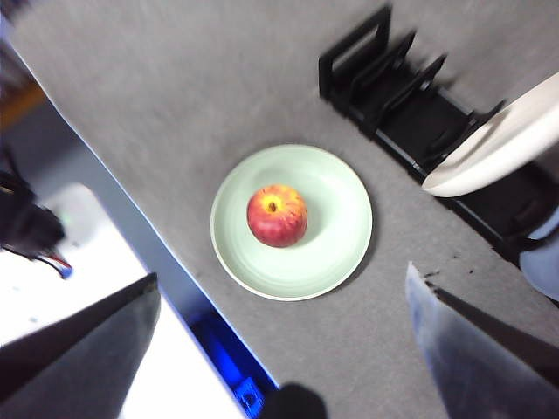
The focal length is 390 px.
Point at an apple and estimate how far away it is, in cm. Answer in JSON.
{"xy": [276, 209], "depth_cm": 44.4}
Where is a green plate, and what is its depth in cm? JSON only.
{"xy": [303, 271], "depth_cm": 47.9}
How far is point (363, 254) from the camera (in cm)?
46.2
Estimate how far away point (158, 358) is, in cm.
46.7
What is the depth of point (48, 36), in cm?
65.1
